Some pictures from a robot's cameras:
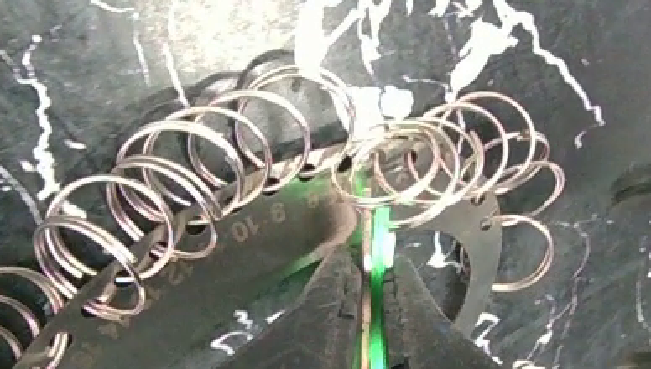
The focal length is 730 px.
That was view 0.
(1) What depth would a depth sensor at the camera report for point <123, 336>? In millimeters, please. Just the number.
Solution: 148
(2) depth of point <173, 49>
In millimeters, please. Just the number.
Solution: 132
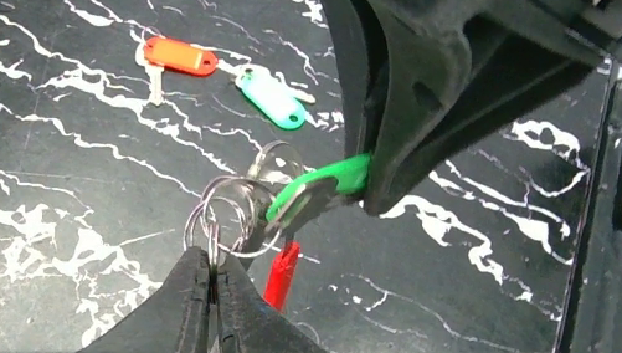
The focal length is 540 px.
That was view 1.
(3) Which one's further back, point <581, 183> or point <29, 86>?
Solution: point <581, 183>
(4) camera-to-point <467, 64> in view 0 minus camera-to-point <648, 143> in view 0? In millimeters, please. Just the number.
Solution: -36
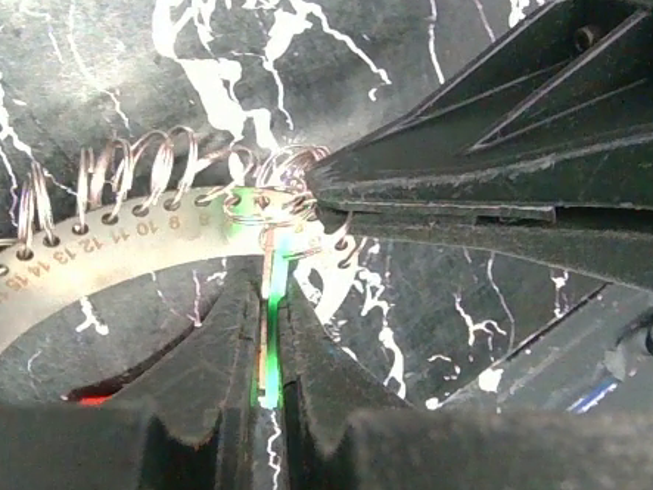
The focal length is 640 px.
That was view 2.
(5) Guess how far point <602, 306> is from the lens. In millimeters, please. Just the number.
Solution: 358
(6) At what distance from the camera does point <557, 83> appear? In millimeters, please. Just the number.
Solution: 134
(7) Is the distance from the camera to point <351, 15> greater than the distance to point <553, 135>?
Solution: yes
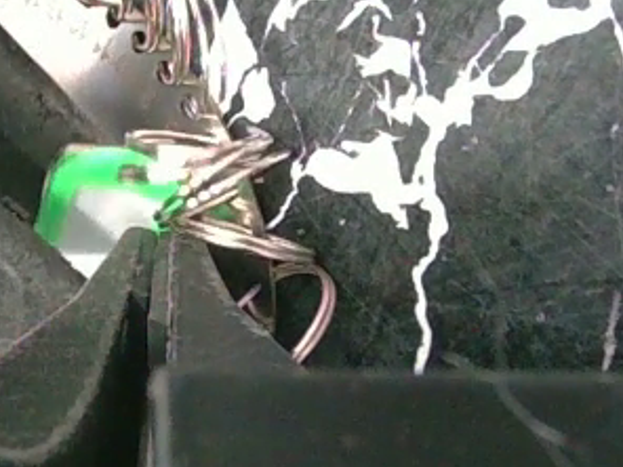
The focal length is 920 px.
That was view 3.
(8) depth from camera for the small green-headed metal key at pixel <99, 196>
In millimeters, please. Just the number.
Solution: 140
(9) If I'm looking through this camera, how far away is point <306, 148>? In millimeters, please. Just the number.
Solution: 140
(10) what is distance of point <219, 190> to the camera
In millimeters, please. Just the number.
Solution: 146
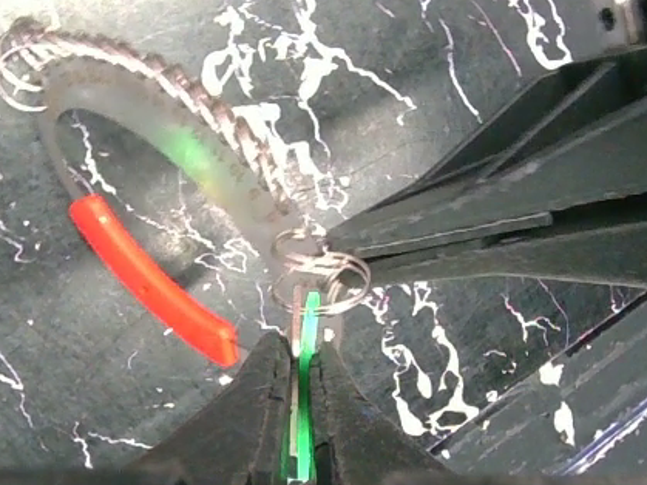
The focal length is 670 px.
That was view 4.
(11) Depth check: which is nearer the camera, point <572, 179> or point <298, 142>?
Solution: point <572, 179>
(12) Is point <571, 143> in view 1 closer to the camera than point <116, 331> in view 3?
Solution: no
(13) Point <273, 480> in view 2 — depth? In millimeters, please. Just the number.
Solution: 268
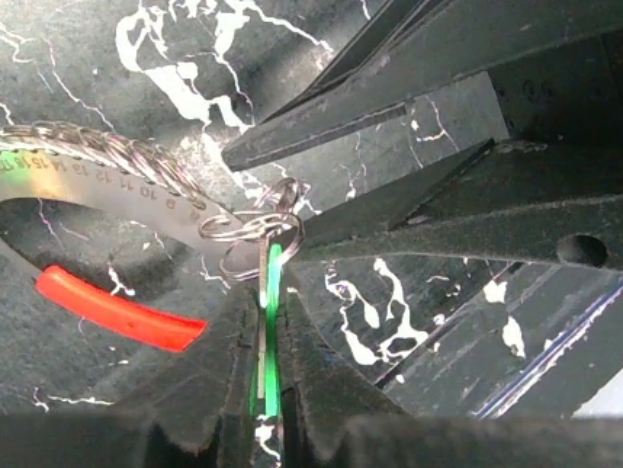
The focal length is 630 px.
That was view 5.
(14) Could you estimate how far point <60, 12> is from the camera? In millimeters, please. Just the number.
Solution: 221
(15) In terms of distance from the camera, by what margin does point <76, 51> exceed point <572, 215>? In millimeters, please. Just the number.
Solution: 101
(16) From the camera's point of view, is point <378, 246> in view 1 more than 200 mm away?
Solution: yes
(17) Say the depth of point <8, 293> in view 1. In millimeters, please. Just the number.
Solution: 244
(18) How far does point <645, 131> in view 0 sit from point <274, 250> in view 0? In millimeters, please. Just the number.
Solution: 110
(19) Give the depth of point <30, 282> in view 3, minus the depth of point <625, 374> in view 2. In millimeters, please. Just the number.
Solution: -267
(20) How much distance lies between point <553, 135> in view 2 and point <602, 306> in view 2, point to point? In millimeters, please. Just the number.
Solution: 255
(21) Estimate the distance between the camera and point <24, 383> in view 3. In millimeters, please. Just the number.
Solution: 82
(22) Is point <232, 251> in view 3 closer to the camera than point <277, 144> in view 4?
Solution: yes
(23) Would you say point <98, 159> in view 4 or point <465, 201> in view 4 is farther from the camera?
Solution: point <98, 159> in view 4
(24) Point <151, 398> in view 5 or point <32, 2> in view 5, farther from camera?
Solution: point <32, 2> in view 5
